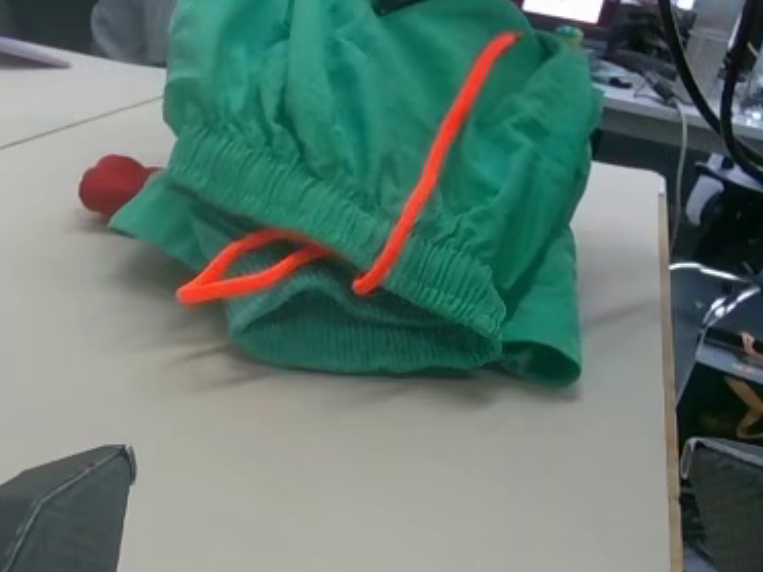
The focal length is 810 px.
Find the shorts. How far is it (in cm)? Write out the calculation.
Position in the image: (383, 155)
Edge pixels: (172, 131), (588, 163)
Size in the image = √((588 - 172)² + (163 - 131)²) = 417 px
Real size ≈ 16.4 cm
Depth = focal length × real size / size in the image = 810 × 16.4 / 417 = 31.9 cm
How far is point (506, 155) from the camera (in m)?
0.312
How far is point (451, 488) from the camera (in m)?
0.247
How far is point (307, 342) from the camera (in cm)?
29.5
